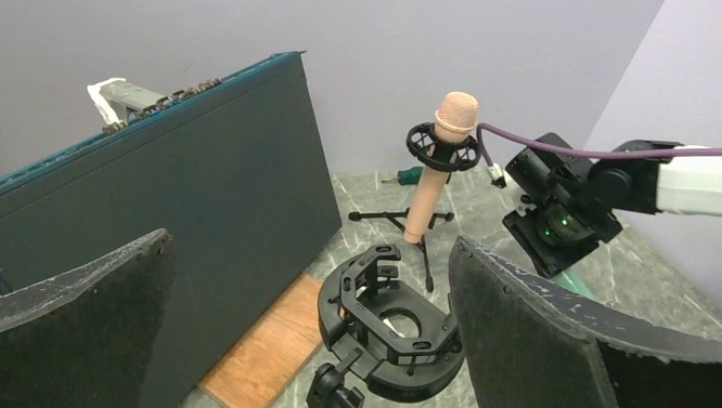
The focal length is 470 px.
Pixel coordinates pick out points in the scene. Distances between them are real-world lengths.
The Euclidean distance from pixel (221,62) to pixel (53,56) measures 24.3 cm.
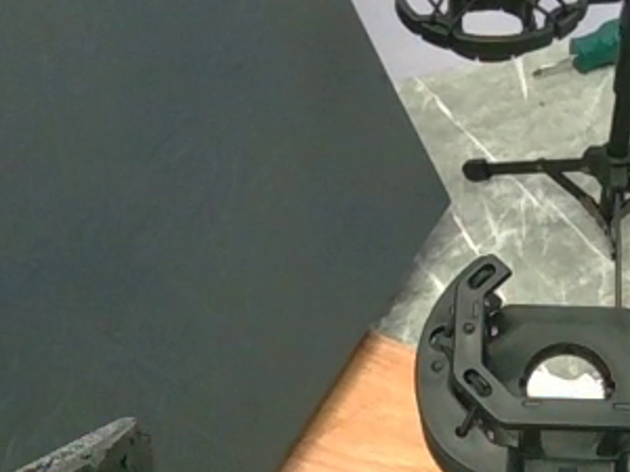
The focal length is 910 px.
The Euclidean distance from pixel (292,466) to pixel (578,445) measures 24.9 cm.
